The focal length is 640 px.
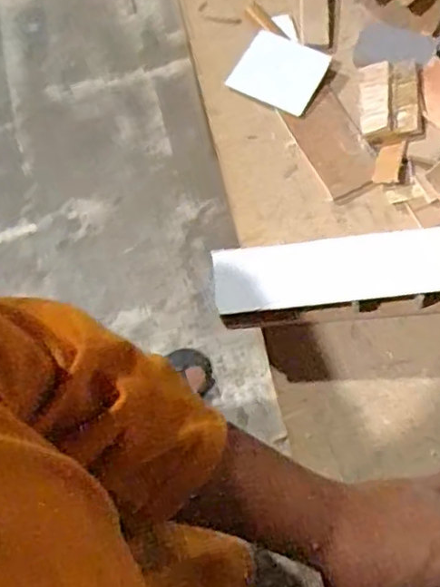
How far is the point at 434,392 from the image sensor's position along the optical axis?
49.5 centimetres

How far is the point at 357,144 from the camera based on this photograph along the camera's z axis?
0.56 meters

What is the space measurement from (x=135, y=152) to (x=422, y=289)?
1.13 m

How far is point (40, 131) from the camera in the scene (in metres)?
1.56

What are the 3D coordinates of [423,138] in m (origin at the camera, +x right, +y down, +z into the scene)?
(0.181, -0.138, 0.542)

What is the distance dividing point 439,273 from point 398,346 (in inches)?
3.07

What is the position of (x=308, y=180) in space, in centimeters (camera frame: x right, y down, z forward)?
(7.9, -10.2, 56.2)

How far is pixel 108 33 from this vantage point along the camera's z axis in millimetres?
1591

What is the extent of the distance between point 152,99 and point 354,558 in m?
1.29

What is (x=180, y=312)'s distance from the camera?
54.19 inches

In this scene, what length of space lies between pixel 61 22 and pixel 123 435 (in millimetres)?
1476

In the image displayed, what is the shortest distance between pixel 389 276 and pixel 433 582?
7.80 inches

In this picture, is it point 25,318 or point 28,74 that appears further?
point 28,74

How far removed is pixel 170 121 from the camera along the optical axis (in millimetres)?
1491

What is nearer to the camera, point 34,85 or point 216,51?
point 216,51

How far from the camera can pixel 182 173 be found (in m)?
1.42

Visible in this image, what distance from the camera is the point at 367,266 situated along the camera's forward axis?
0.47 m

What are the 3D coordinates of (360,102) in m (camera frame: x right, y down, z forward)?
(0.130, -0.177, 0.568)

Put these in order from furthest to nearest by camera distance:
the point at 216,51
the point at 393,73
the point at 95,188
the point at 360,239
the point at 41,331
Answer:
the point at 95,188 → the point at 216,51 → the point at 393,73 → the point at 360,239 → the point at 41,331

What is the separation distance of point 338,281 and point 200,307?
0.90m

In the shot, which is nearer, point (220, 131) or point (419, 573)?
point (419, 573)

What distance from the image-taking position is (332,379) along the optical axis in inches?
20.05

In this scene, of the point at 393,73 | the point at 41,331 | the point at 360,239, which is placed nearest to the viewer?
the point at 41,331
